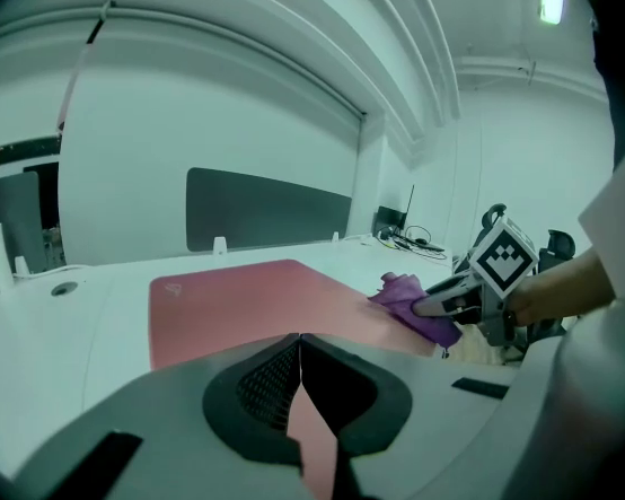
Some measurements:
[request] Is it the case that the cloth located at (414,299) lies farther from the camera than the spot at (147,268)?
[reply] no
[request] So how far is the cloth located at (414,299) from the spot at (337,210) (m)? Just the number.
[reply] 0.665
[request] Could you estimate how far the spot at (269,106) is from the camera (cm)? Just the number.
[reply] 68.6
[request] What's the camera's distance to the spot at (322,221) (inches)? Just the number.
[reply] 31.4
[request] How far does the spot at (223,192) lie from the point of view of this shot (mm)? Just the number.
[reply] 436
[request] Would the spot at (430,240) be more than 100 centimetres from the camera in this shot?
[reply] yes
